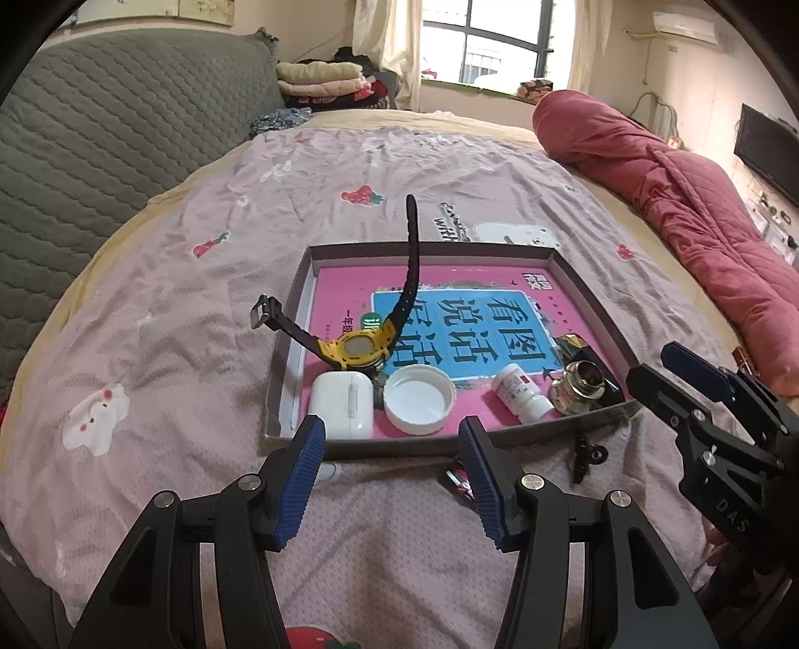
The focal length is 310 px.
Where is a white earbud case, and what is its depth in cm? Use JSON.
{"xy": [343, 406], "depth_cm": 19.6}
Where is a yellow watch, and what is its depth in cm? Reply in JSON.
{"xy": [357, 350], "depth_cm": 23.6}
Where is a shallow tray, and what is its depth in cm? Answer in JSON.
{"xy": [590, 295], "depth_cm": 28.3}
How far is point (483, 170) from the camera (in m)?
0.588
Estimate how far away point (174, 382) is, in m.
0.226
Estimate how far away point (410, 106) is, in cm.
204.0
